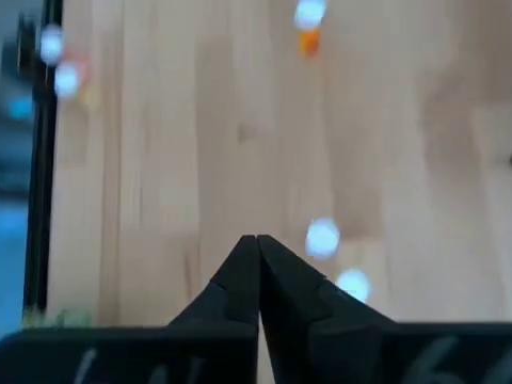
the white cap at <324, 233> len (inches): 1.7
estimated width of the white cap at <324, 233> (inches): 1.2
